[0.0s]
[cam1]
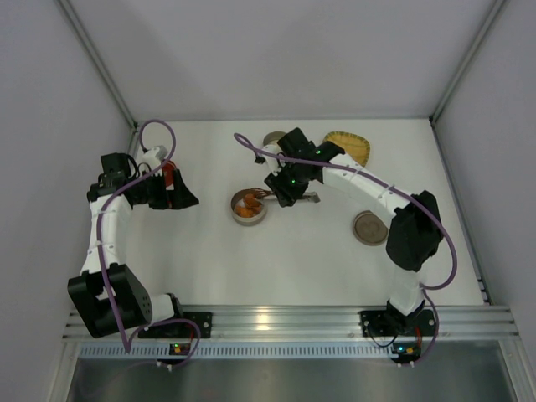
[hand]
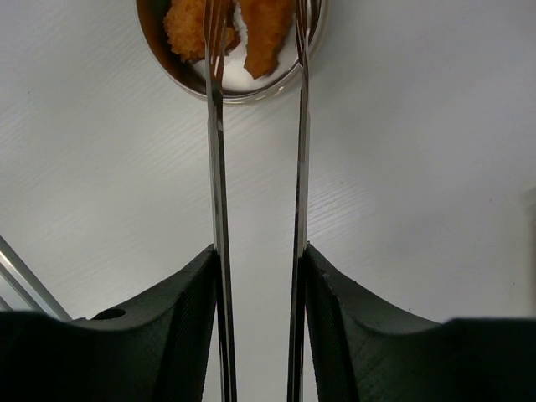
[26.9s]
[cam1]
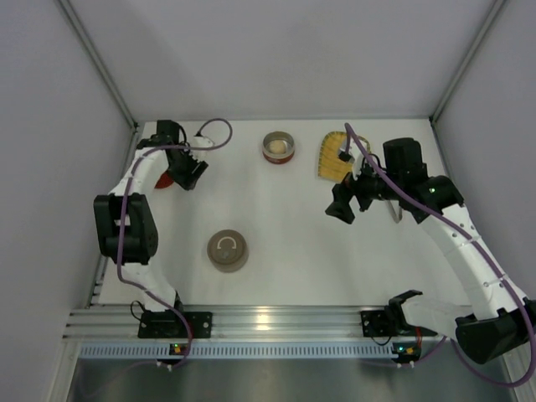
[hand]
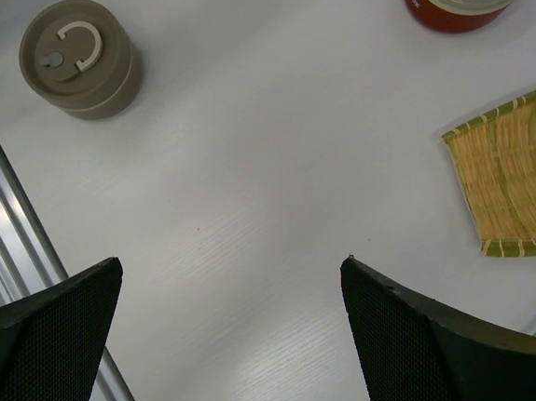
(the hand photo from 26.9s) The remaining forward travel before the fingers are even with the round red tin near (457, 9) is 305mm.
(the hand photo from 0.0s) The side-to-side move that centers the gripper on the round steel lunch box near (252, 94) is 7mm left.
